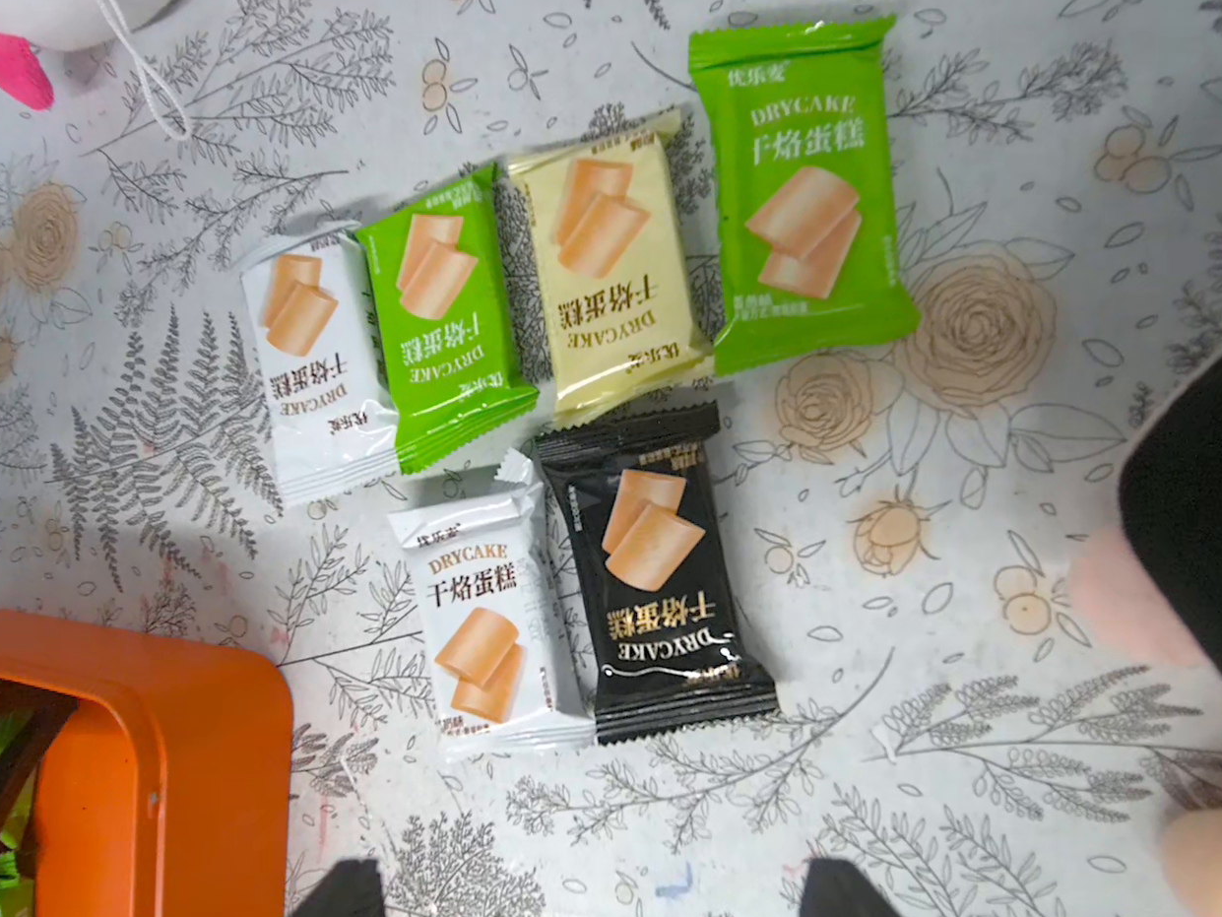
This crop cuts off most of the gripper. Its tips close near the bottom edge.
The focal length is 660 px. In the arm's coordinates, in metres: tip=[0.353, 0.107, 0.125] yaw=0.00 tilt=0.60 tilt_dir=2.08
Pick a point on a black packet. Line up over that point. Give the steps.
Black packet: pixel (682, 672)
Going straight down, the gripper lands at: (703, 728)
Offset right in the image ≈ -0.005 m
Offset up in the image ≈ 0.015 m
Image right, in the arm's axes = (cos(yaw), sin(yaw)) = (cos(0.00), sin(0.00)) = (1.000, 0.000)
Image up, in the arm's axes = (-sin(yaw), cos(yaw)) = (0.000, 1.000)
Move = offset right · image right + offset up · image up = -0.005 · (1.000, 0.000) + 0.015 · (0.000, 1.000) = (-0.005, 0.015) m
New position = tip + move = (0.353, 0.107) + (-0.005, 0.015) = (0.348, 0.122) m
Length of the move = √((-0.005)² + 0.015²) = 0.016 m
Lined up before moving (within 0.02 m)? 0.016 < 0.02, so yes
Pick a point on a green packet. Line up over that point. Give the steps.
Green packet: pixel (788, 81)
Going straight down, the gripper lands at: (703, 728)
Offset right in the image ≈ 0.024 m
Offset up in the image ≈ 0.163 m
Image right, in the arm's axes = (cos(yaw), sin(yaw)) = (cos(0.00), sin(0.00)) = (1.000, 0.000)
Image up, in the arm's axes = (-sin(yaw), cos(yaw)) = (0.000, 1.000)
Move = offset right · image right + offset up · image up = 0.024 · (1.000, 0.000) + 0.163 · (0.000, 1.000) = (0.024, 0.163) m
New position = tip + move = (0.353, 0.107) + (0.024, 0.163) = (0.377, 0.270) m
Length of the move = √(0.024² + 0.163²) = 0.165 m
Lined up before moving (within 0.02 m)? 0.165 ≥ 0.02, so no
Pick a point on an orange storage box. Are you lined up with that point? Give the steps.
Orange storage box: pixel (158, 819)
Going straight down, the gripper lands at: (703, 728)
Offset right in the image ≈ -0.154 m
Offset up in the image ≈ -0.028 m
Image right, in the arm's axes = (cos(yaw), sin(yaw)) = (cos(0.00), sin(0.00)) = (1.000, 0.000)
Image up, in the arm's axes = (-sin(yaw), cos(yaw)) = (0.000, 1.000)
Move = offset right · image right + offset up · image up = -0.154 · (1.000, 0.000) + (-0.028) · (0.000, 1.000) = (-0.154, -0.028) m
New position = tip + move = (0.353, 0.107) + (-0.154, -0.028) = (0.199, 0.079) m
Length of the move = √((-0.154)² + (-0.028)²) = 0.157 m
Lined up (within 0.02 m)? 0.157 ≥ 0.02, so no
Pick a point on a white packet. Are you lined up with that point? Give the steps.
White packet: pixel (315, 323)
Going straight down, the gripper lands at: (703, 728)
Offset right in the image ≈ -0.129 m
Offset up in the image ≈ 0.118 m
Image right, in the arm's axes = (cos(yaw), sin(yaw)) = (cos(0.00), sin(0.00)) = (1.000, 0.000)
Image up, in the arm's axes = (-sin(yaw), cos(yaw)) = (0.000, 1.000)
Move = offset right · image right + offset up · image up = -0.129 · (1.000, 0.000) + 0.118 · (0.000, 1.000) = (-0.129, 0.118) m
New position = tip + move = (0.353, 0.107) + (-0.129, 0.118) = (0.224, 0.225) m
Length of the move = √((-0.129)² + 0.118²) = 0.175 m
Lined up (within 0.02 m)? 0.175 ≥ 0.02, so no
